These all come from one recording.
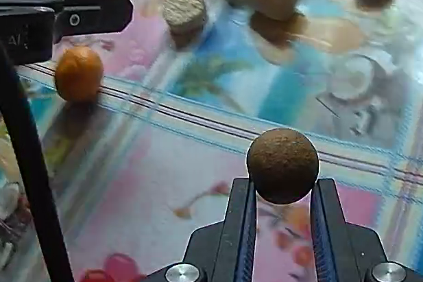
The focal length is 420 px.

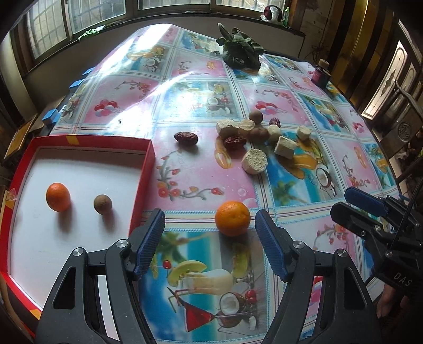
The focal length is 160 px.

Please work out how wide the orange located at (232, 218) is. Around 0.033 metres
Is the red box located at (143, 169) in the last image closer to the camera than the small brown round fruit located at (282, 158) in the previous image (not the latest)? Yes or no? No
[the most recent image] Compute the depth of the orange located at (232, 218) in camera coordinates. Around 0.139 metres
